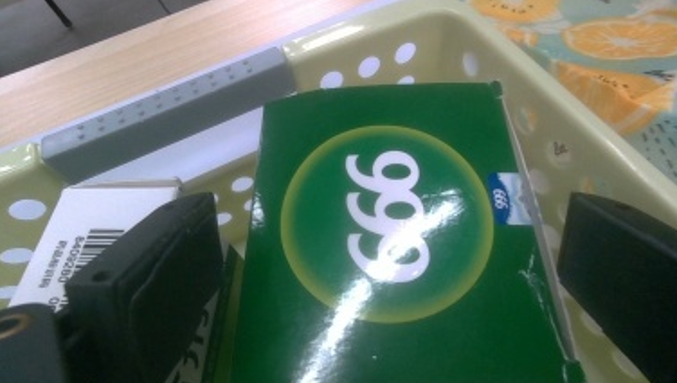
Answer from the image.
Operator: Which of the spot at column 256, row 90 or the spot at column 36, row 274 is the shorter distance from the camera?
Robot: The spot at column 36, row 274
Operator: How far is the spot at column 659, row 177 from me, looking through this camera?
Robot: 96mm
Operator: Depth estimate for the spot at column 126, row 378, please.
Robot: 60mm
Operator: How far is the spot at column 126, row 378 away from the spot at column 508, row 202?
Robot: 90mm
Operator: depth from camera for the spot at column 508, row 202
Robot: 100mm
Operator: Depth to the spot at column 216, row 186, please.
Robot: 154mm
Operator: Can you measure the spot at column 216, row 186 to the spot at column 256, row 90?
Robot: 44mm
